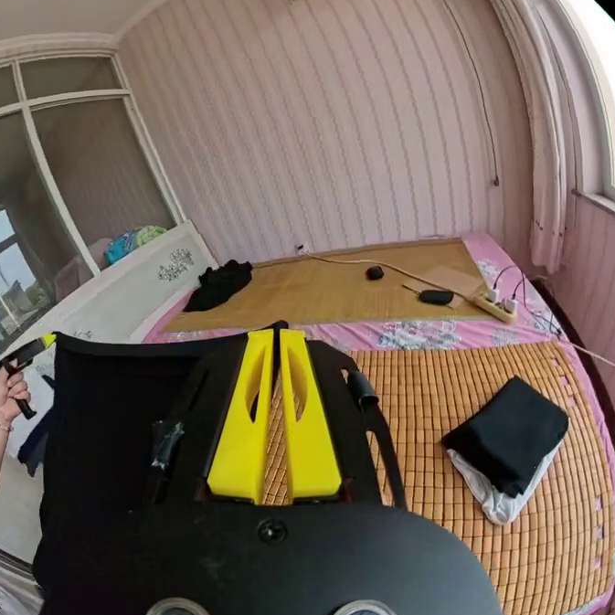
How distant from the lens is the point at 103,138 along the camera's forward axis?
5.260ft

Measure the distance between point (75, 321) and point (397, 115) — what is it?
2.422 metres

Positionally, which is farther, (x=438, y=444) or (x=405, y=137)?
(x=405, y=137)

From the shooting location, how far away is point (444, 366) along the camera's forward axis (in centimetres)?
81.8

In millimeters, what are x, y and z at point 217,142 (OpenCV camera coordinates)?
(-660, -1309, 1693)

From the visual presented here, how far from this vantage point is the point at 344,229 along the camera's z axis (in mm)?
1919

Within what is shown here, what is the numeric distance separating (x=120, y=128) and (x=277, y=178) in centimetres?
154.0

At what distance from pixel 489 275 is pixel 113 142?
3034mm

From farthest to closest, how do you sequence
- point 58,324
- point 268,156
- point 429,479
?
point 268,156 → point 58,324 → point 429,479

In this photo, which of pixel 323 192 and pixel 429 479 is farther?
pixel 323 192

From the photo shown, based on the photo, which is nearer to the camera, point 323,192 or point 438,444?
point 438,444

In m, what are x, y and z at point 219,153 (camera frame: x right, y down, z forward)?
(-0.652, -1.229, 1.751)

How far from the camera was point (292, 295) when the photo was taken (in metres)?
1.535

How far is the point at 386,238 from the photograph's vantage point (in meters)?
1.879

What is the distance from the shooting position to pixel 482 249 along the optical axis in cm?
142.6

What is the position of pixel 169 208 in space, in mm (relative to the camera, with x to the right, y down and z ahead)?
(-1230, -932, 2031)

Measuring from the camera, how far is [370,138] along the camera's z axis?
1514 millimetres

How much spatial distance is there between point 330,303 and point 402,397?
691 millimetres

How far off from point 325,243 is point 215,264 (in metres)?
1.064

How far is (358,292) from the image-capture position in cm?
137.2

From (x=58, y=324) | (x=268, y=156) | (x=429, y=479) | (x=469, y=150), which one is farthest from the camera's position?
(x=268, y=156)

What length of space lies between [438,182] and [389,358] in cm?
138.0

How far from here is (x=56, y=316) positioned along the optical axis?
1033 millimetres
